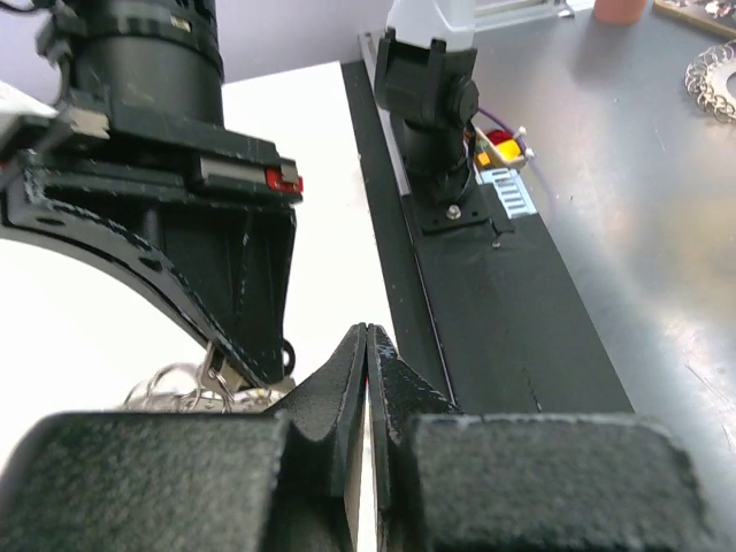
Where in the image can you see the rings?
(174,385)

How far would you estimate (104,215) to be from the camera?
148mm

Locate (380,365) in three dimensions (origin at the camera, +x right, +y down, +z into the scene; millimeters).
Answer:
(2, 19, 105)

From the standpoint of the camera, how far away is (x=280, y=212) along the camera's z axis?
0.636 feet

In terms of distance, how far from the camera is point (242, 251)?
0.19 metres

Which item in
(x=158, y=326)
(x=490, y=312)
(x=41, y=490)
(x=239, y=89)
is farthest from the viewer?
(x=239, y=89)

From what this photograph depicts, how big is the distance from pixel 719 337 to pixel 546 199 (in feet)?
0.63

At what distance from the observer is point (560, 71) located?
1.884 ft

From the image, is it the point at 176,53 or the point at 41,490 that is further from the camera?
the point at 176,53

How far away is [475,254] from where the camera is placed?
1.419 ft

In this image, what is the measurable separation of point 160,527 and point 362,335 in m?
0.11

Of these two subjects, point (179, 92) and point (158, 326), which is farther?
point (158, 326)

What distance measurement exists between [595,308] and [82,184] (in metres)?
0.38

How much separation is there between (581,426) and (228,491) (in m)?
0.03

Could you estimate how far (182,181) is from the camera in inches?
6.38

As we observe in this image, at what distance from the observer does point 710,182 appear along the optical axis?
0.45 metres

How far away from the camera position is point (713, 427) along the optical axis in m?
0.33

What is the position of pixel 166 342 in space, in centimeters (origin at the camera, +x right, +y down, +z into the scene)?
(-19.2, 5.5, 42.1)
